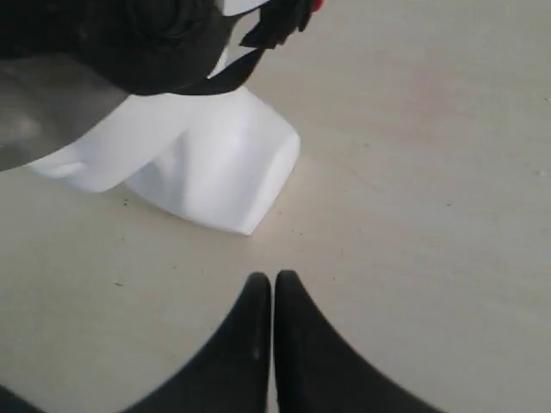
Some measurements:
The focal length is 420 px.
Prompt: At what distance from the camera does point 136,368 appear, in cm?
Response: 39.7

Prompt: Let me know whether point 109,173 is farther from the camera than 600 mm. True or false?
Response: false

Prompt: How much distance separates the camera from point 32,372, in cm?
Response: 41.0

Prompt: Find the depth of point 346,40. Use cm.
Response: 52.6

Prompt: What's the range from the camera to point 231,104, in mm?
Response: 372

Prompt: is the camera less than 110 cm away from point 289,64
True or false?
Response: true

